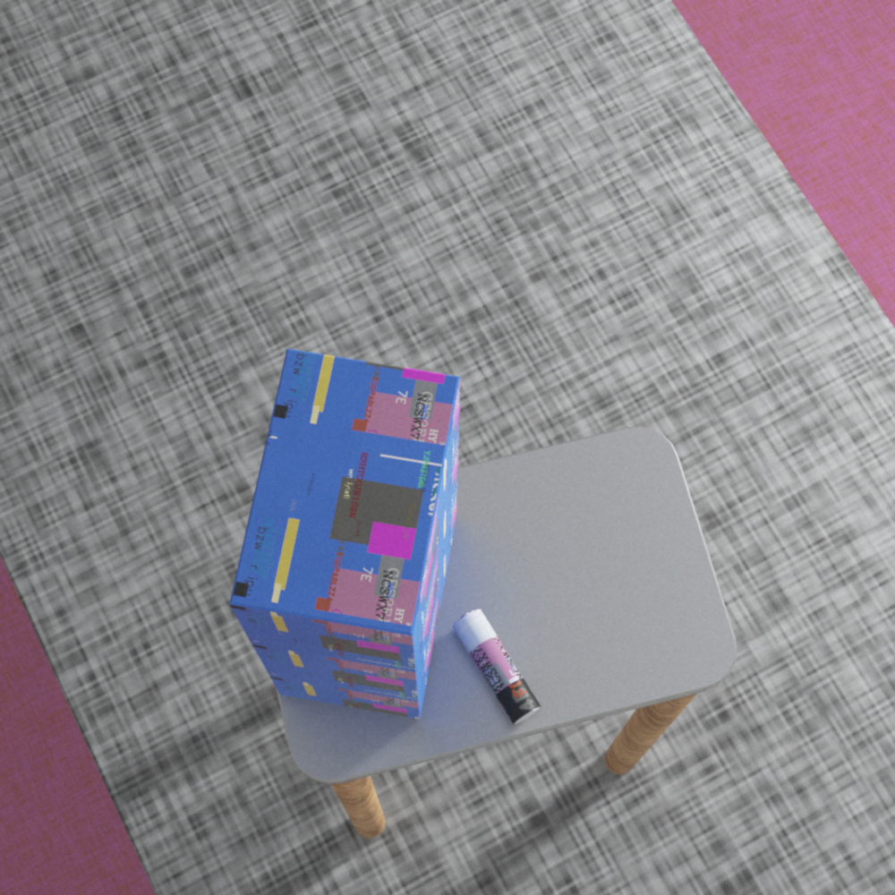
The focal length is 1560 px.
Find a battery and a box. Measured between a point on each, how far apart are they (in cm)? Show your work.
Battery: pixel (496, 666), depth ~ 66.7 cm
Box: pixel (351, 532), depth ~ 52.3 cm
Difference across the image ~ 8.4 cm
Depth difference = 66.7 - 52.3 = 14.4 cm
Total distance = sqrt(difference across the image**2 + depth difference**2) = sqrt(8.4**2 + 14.4**2) = 16.7 cm
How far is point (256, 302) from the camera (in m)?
1.08
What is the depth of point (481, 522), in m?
0.70
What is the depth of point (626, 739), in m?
0.87
